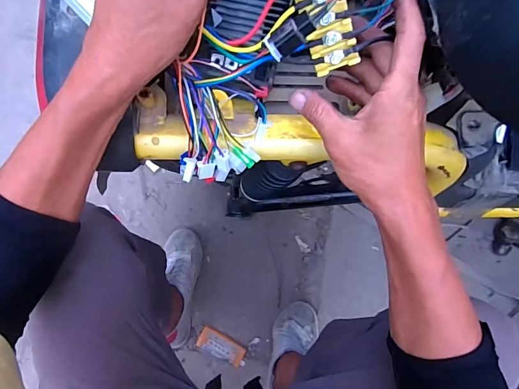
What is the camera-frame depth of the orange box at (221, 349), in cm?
89.4
